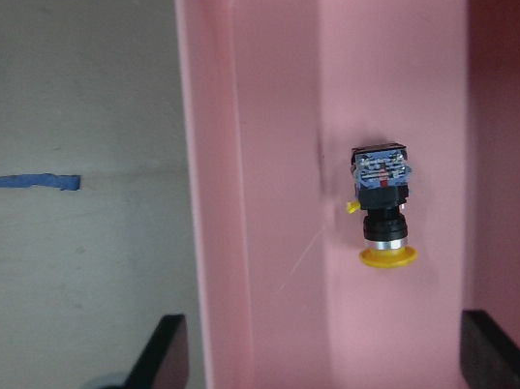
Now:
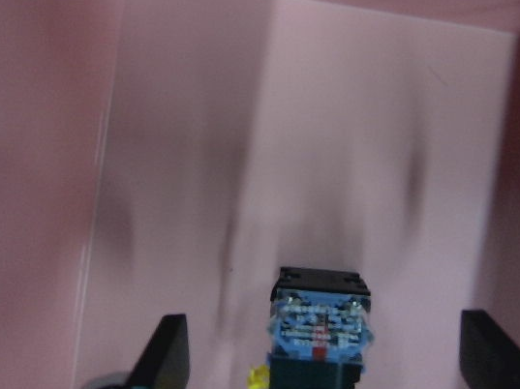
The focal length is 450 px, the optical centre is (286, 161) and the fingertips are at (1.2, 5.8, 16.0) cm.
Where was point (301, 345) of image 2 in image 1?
[374, 181]
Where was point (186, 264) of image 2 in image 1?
[297, 159]
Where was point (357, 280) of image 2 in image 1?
[397, 144]
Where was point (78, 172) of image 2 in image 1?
[228, 121]
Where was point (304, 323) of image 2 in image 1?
[373, 169]
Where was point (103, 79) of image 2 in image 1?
[229, 62]
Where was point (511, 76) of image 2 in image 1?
[468, 8]
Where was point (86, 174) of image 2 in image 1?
[231, 122]
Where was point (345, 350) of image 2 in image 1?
[397, 179]
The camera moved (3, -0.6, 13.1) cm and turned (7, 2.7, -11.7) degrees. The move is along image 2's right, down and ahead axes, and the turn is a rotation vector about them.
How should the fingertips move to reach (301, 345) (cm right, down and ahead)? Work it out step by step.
Match in image 1: (374, 181)
Lens distortion: small
Corrected for the turn = (374, 181) rotated by (-7, -2.7, 11.7) degrees = (342, 251)
Shift in y = 251 - 345 = -94 px
Pixels from centre = 251 - 161 = 90 px
Depth = (focal length × move down - pixels from centre × move ahead) / shift = (450 × (-0.6) - 90 × 13.1) / (-94) = (-270 - 1179) / (-94) = -1449 / (-94) = 15.4 cm
Right of the camera = (x - centre x) × depth / focal length = (301 - 286) × 15.4 / 450 = 0.5 cm
Down from the camera = (y - centre y) × depth / focal length = (345 - 161) × 15.4 / 450 = 6.3 cm
From the fingertips = (right, down, depth) - fingertips = (0.5, 6.3, 15.4) - (1.2, 5.8, 16.0) = (-0.7, 0.5, -0.6) cm
Would closing now pinch that exact spot? yes
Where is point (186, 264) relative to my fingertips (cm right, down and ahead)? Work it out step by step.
Match in image 1: (297, 159)
Lens distortion: small
Corrected for the turn = (297, 159) rotated by (-7, -2.7, 11.7) degrees = (270, 214)
Shift in x = 270 - 186 = 84 px
Pixels from centre = 270 - 286 = -16 px
Depth = (focal length × move right - pixels from centre × move ahead) / shift = (450 × 3 - (-16) × 13.1) / 84 = (1350 - (-209.6)) / 84 = 1559.6 / 84 = 18.6 cm
Right of the camera = (x - centre x) × depth / focal length = (186 - 286) × 18.6 / 450 = -4.1 cm
Down from the camera = (y - centre y) × depth / focal length = (264 - 161) × 18.6 / 450 = 4.3 cm
From the fingertips = (right, down, depth) - fingertips = (-4.1, 4.3, 18.6) - (1.2, 5.8, 16.0) = (-5.3, -1.5, 2.6) cm
Would closing now pinch that exact spot? no
